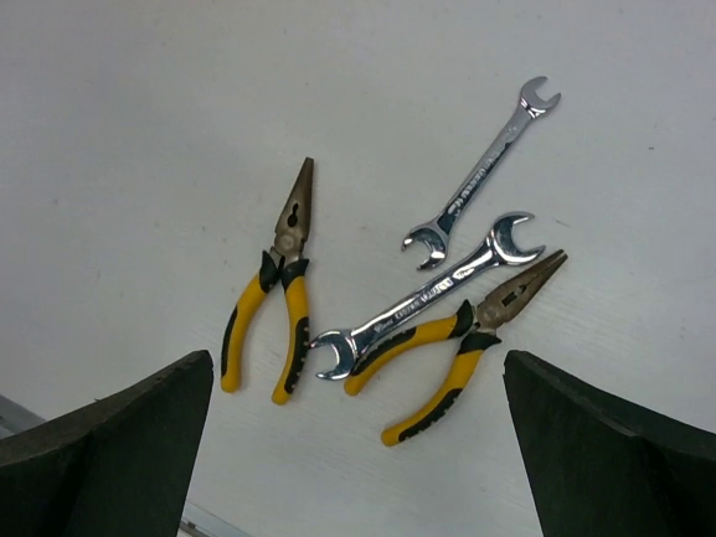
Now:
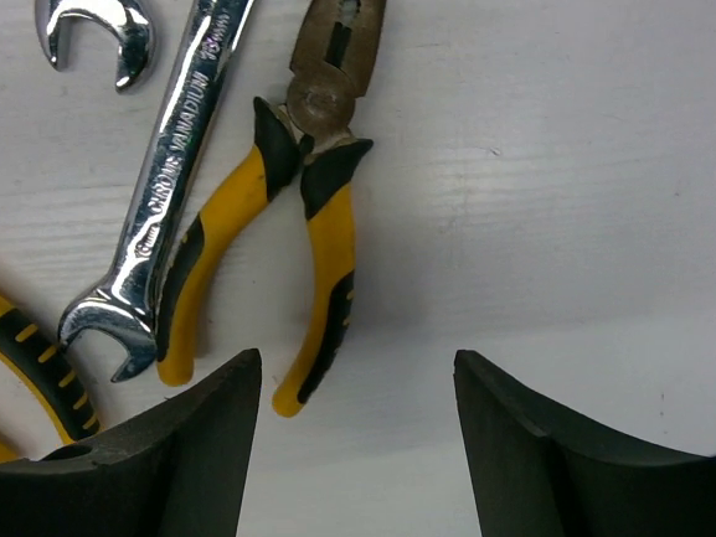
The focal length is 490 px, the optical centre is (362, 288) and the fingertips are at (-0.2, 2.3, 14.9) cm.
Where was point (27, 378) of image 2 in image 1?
[293, 347]
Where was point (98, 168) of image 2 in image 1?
[385, 289]
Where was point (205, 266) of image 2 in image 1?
[403, 347]
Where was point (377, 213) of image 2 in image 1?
[485, 373]
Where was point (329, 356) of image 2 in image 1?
[429, 423]
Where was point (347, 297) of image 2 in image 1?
[453, 399]
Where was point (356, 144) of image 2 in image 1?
[495, 337]
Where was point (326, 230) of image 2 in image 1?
[463, 362]
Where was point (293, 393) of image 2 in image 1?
[396, 433]
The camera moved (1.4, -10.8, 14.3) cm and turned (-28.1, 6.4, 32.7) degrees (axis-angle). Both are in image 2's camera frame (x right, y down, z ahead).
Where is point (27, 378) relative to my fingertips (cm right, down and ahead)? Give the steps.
In image 1: (293, 347)
Lens distortion: small
With the camera's turn undone = (293, 347) rotated by (28.1, -6.4, -32.7) degrees = (209, 158)
Shift in y = 158 − 378 = -220 px
Pixels from centre = 158 − 288 = -130 px
Depth = (focal length × move down − pixels from centre × move ahead) ÷ shift = (490 × (-10.8) − (-130) × 14.3) ÷ (-220) = (-5292 − (-1859)) ÷ (-220) = -3433 ÷ (-220) = 15.6 cm
Right of the camera = (x − centre x) × depth ÷ focal length = (27 − 362) × 15.6 ÷ 490 = -10.7 cm
Down from the camera = (y − centre y) × depth ÷ focal length = (378 − 288) × 15.6 ÷ 490 = 2.9 cm
From the fingertips = (right, down, depth) − fingertips = (-10.7, 2.9, 15.6) − (-0.2, 2.3, 14.9) = (-10.5, 0.6, 0.7) cm
Would closing now pinch that exact spot? no
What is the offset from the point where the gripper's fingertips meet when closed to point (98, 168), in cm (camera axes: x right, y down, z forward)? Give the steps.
In image 1: (385, 289)
Lens distortion: small
With the camera's turn undone = (385, 289) rotated by (28.1, -6.4, -32.7) degrees = (254, 44)
Shift in x = 254 − 98 = 156 px
Pixels from centre = 254 − 362 = -108 px
Depth = (focal length × move right − pixels from centre × move ahead) ÷ shift = (490 × 1.4 − (-108) × 14.3) ÷ 156 = (686 − (-1544.4)) ÷ 156 = 2230.4 ÷ 156 = 14.3 cm
Right of the camera = (x − centre x) × depth ÷ focal length = (98 − 362) × 14.3 ÷ 490 = -7.7 cm
Down from the camera = (y − centre y) × depth ÷ focal length = (168 − 288) × 14.3 ÷ 490 = -3.5 cm
From the fingertips = (right, down, depth) − fingertips = (-7.7, -3.5, 14.3) − (-0.2, 2.3, 14.9) = (-7.5, -5.8, -0.6) cm
Would closing now pinch that exact spot? no
